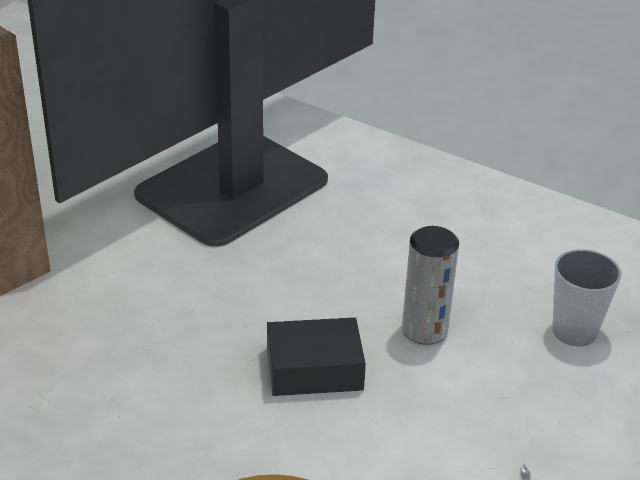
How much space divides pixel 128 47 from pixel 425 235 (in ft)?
1.268

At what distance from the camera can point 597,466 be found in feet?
3.871

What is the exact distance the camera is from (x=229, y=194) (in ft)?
4.945

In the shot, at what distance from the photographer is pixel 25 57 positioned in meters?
1.805

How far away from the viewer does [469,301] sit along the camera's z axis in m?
1.377

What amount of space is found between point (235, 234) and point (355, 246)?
0.150m

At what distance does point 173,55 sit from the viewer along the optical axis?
1.346 meters

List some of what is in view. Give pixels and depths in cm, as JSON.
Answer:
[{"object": "can", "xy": [429, 284], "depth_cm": 125.6}, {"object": "box", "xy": [315, 356], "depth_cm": 123.7}]

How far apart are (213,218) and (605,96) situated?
7.885ft

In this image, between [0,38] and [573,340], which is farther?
[573,340]

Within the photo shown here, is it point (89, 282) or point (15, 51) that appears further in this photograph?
point (89, 282)

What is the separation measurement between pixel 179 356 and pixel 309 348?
15.1cm

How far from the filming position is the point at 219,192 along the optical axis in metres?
1.520

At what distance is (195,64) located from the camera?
1.381 m

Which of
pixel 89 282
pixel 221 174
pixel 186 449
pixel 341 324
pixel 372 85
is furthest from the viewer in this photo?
pixel 372 85

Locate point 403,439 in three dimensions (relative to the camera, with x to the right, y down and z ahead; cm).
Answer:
(8.6, 20.5, 120.2)

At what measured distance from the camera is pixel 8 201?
4.276 feet

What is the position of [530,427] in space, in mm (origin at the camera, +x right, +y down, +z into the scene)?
(220, 196, 1220)
